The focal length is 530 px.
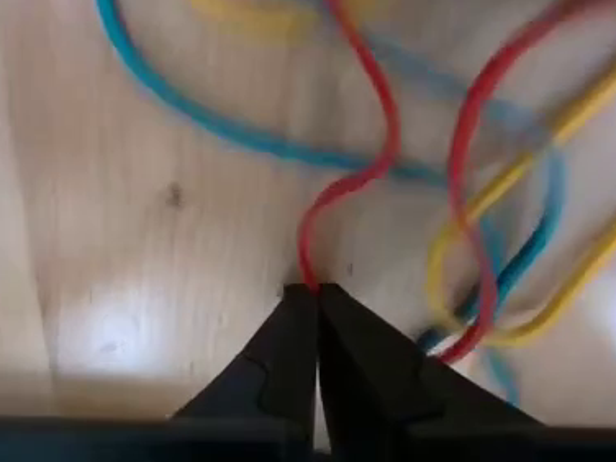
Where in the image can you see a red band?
[377,76]

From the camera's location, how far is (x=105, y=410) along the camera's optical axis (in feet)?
0.40

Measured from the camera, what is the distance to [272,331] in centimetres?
8.2

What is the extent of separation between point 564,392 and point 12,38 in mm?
134

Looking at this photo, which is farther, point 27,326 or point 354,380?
point 27,326

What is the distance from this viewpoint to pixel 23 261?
3.93 inches

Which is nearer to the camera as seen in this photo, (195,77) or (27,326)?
(195,77)

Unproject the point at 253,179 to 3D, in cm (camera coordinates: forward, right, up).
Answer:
(9.5, -1.0, 0.9)

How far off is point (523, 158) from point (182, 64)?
0.06 meters

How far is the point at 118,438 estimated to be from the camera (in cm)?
3.4

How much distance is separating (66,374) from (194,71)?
0.251 ft

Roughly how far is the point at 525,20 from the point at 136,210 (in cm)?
7.2

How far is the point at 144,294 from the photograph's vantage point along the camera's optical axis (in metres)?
0.11

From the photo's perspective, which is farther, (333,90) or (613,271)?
(613,271)

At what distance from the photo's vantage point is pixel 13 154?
8.8 cm

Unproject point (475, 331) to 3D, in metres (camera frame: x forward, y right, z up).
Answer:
(0.113, 0.034, -0.020)

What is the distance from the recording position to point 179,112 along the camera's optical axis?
8.7 cm

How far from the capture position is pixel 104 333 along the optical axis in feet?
0.36
